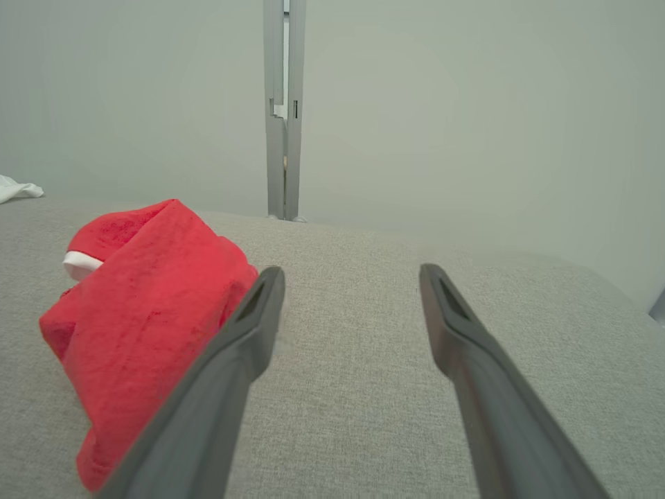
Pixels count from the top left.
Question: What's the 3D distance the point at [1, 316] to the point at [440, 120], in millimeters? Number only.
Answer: 731

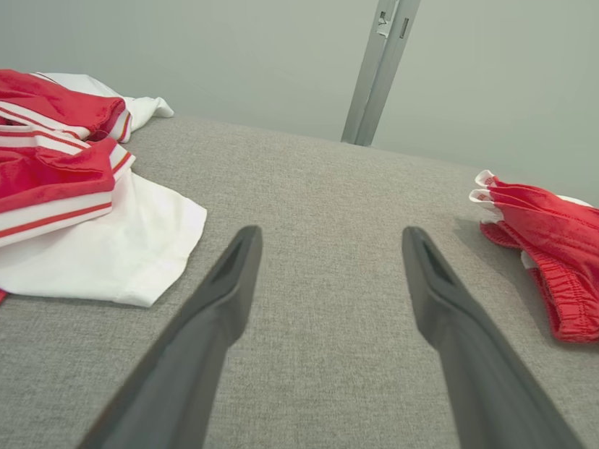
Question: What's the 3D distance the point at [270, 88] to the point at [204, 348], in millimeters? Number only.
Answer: 698

